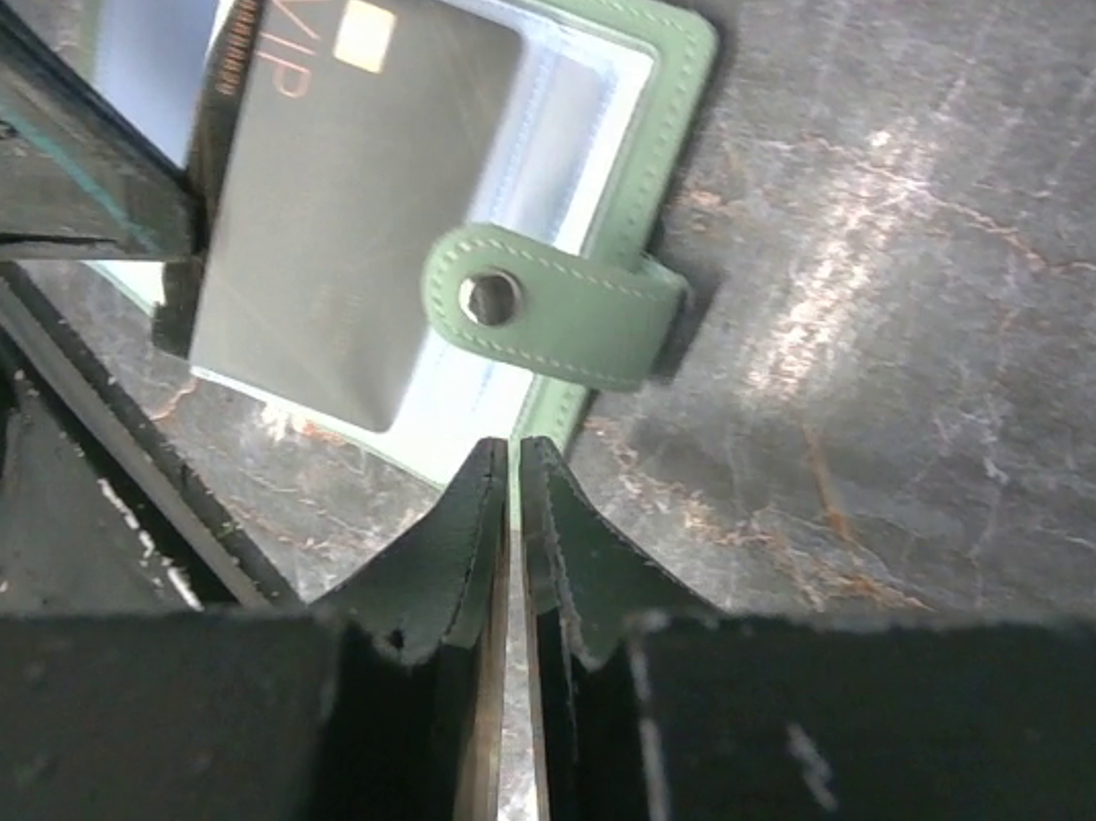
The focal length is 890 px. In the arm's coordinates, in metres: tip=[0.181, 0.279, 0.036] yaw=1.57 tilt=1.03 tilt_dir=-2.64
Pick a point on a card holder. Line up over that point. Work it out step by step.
Card holder: at (548, 299)
Spot straight below the gripper: (604, 438)
Error right in the picture ≈ 0.010 m (measured in the arm's xy plane; from this camera angle, the point appears left of the landing spot)
Error up in the picture ≈ 0.026 m
Picture right, in the arm's axes = (cos(yaw), sin(yaw)) = (cos(1.57), sin(1.57)) = (0.001, 1.000)
Picture up, in the arm's axes = (-sin(yaw), cos(yaw)) = (-1.000, 0.001)
Move = error right × picture right + error up × picture up = 0.010 × (0.001, 1.000) + 0.026 × (-1.000, 0.001) = (-0.026, 0.010) m
Goal = tip + move = (0.181, 0.279) + (-0.026, 0.010) = (0.155, 0.289) m
Distance to move = √((-0.026)² + 0.010²) = 0.028 m
Already lined up (within 0.02 m)? 0.028 ≥ 0.02, so no
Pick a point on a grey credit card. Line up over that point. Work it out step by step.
Grey credit card: at (361, 72)
Spot straight below the gripper: (604, 438)
Error right in the picture ≈ -0.030 m
Error up in the picture ≈ 0.068 m
Picture right, in the arm's axes = (cos(yaw), sin(yaw)) = (cos(1.57), sin(1.57)) = (0.001, 1.000)
Picture up, in the arm's axes = (-sin(yaw), cos(yaw)) = (-1.000, 0.001)
Move = error right × picture right + error up × picture up = -0.030 × (0.001, 1.000) + 0.068 × (-1.000, 0.001) = (-0.068, -0.030) m
Goal = tip + move = (0.181, 0.279) + (-0.068, -0.030) = (0.113, 0.249) m
Distance to move = √((-0.068)² + (-0.030)²) = 0.074 m
Already lined up (within 0.02 m)? 0.074 ≥ 0.02, so no
